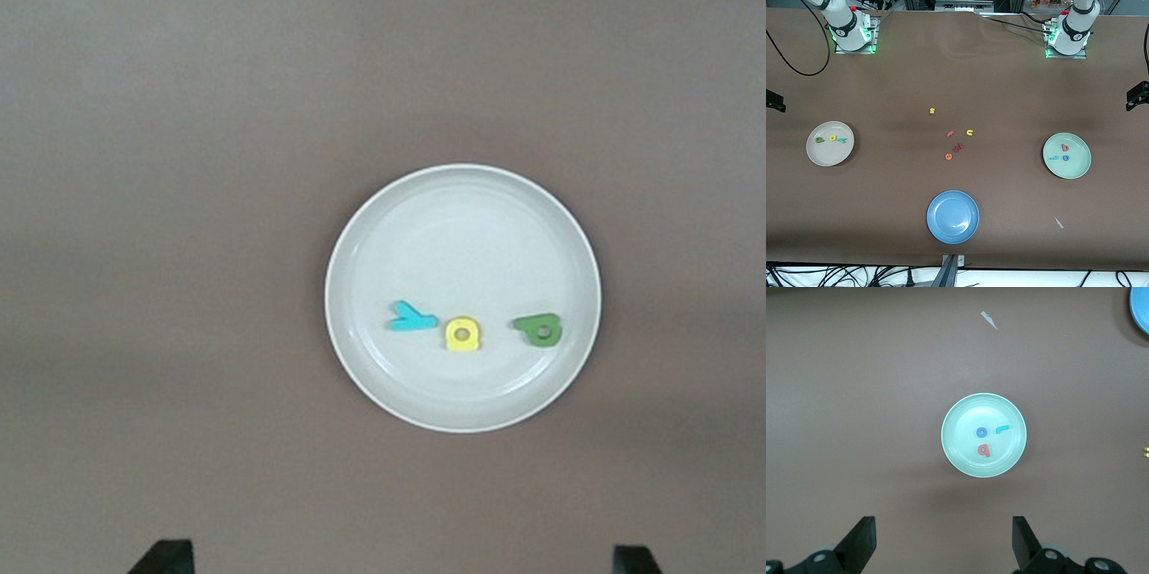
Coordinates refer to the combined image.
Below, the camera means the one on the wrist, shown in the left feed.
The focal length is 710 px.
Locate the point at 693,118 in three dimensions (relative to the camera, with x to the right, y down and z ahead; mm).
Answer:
(219, -120, 483)

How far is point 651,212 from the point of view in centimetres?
50.0

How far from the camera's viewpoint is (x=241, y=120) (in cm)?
52.3

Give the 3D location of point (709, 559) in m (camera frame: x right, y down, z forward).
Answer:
(0.267, 0.224, 0.550)

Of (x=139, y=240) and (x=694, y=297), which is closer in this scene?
(x=694, y=297)

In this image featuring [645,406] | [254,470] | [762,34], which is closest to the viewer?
[762,34]

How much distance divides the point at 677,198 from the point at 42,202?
467 millimetres

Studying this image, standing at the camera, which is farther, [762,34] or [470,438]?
[470,438]

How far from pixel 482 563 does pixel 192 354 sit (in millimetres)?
288

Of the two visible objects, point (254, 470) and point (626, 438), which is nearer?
point (626, 438)

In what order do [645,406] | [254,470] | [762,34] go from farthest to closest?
[254,470]
[645,406]
[762,34]

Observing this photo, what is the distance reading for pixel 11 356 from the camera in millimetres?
585

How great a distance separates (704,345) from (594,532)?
6.94 inches

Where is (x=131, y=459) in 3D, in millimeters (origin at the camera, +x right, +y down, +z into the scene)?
(-201, 140, 592)

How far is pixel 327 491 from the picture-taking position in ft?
1.896

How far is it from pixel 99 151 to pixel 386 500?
34.3 centimetres

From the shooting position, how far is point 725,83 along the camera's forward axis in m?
0.475

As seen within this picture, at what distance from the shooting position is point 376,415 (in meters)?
0.559

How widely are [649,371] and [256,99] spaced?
0.353m

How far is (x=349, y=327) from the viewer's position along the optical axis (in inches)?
20.94

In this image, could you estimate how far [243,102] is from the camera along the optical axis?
1.707 ft

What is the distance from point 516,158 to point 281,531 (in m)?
0.354

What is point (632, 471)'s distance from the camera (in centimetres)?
54.2
